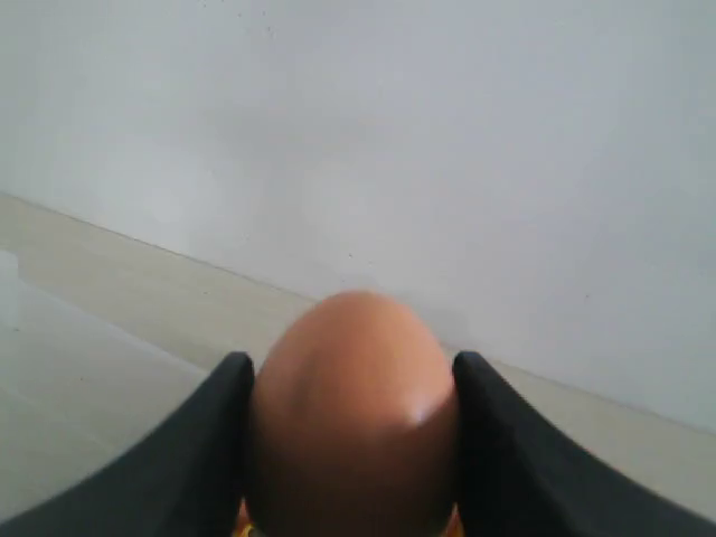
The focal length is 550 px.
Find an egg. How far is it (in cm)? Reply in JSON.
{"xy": [351, 446], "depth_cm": 9.0}
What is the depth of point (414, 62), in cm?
47.5
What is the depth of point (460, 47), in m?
0.458
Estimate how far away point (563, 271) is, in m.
0.507
